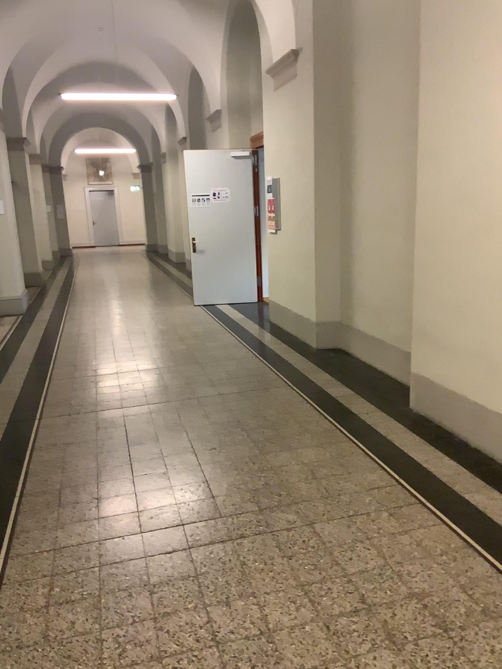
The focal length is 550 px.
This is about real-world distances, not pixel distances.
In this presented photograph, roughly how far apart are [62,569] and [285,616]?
100 cm

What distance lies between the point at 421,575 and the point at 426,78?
298 centimetres

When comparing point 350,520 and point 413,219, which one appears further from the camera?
point 413,219

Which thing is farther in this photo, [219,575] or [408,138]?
[408,138]

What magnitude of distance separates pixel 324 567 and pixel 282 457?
1068mm

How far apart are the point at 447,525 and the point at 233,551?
3.36 ft

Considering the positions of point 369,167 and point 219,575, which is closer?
point 219,575

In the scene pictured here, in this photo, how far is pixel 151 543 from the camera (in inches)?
102

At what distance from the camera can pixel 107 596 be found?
2244mm

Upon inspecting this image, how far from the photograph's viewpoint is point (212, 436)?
3758 millimetres

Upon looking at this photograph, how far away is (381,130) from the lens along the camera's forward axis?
15.2ft

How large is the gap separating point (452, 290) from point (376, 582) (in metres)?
1.96

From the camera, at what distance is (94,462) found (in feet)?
11.2

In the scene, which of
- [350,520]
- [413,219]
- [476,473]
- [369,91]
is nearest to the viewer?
[350,520]

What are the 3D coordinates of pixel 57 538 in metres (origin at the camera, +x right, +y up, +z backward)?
(-0.92, -1.01, -2.65)

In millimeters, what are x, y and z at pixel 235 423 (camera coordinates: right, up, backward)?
(-105, -690, -3969)

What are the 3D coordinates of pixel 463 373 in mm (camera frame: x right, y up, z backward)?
(1350, -295, -3514)

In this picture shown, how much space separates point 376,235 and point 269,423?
206 cm

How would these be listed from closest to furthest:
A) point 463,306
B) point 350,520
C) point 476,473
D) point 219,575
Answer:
1. point 219,575
2. point 350,520
3. point 476,473
4. point 463,306

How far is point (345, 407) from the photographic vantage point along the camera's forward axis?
418 centimetres

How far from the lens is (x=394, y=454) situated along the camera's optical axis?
3379mm

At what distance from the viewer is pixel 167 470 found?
330cm

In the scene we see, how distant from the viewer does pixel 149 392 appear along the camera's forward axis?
4680 millimetres
